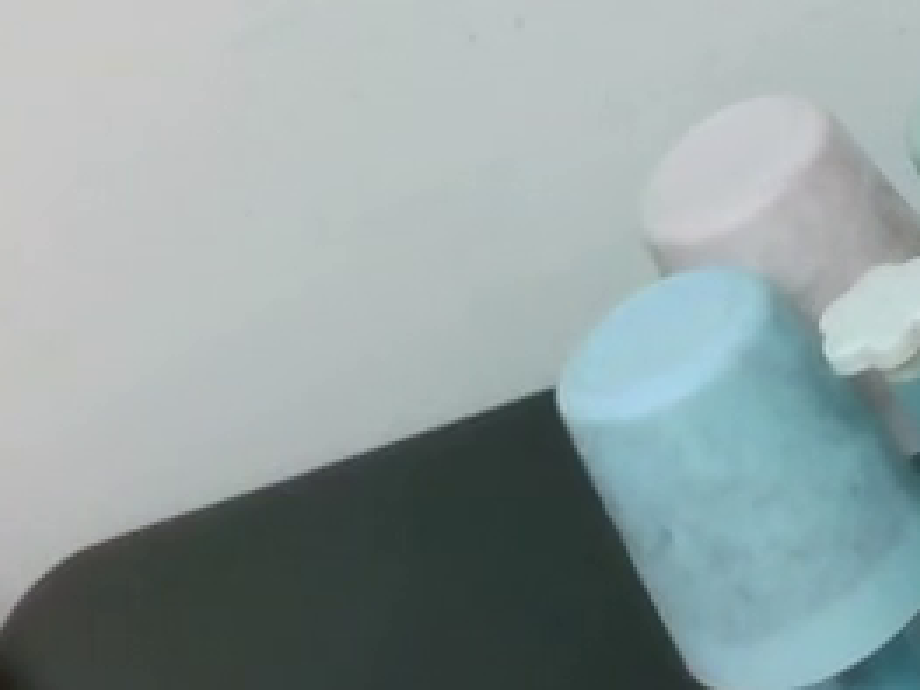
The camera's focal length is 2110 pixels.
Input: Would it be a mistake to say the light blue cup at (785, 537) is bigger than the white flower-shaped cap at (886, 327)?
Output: no
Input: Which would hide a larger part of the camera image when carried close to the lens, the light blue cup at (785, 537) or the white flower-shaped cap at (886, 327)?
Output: the light blue cup
